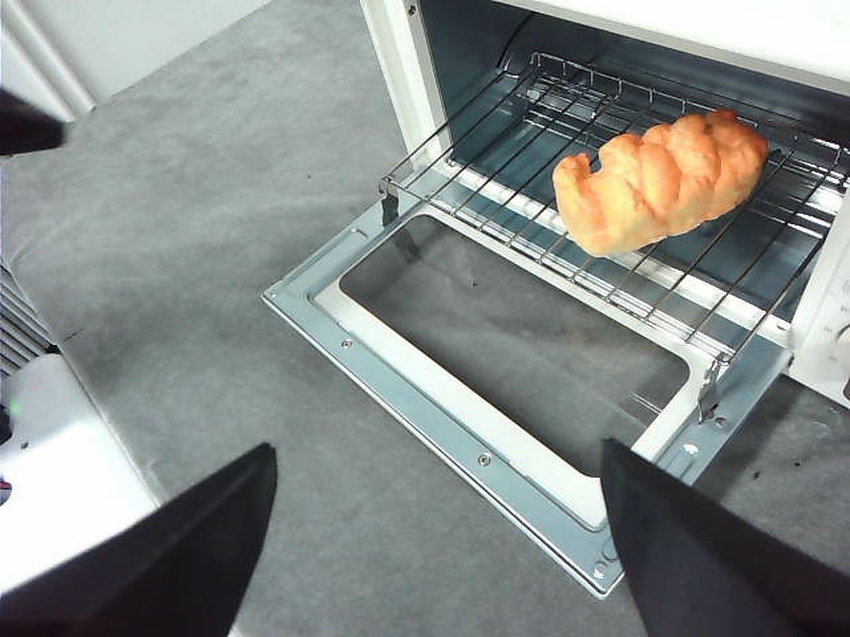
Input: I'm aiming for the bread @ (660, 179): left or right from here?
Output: right
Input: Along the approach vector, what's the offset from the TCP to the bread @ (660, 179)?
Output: 0.204 meters
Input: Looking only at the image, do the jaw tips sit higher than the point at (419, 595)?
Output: yes
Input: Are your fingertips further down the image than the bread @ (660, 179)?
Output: yes
